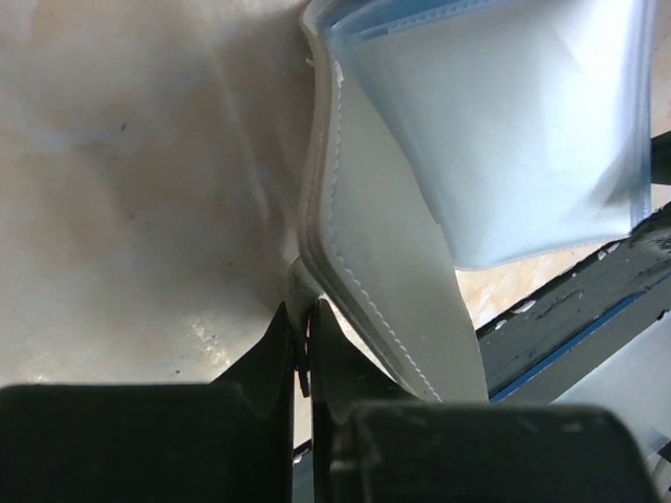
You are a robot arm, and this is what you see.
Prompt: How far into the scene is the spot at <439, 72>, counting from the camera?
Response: 4.6in

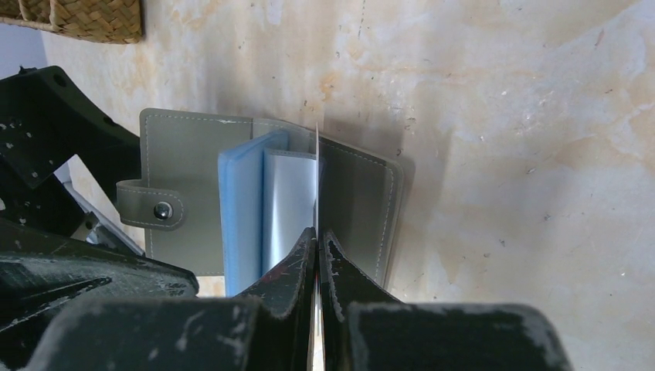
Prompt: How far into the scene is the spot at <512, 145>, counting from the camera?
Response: 4.6in

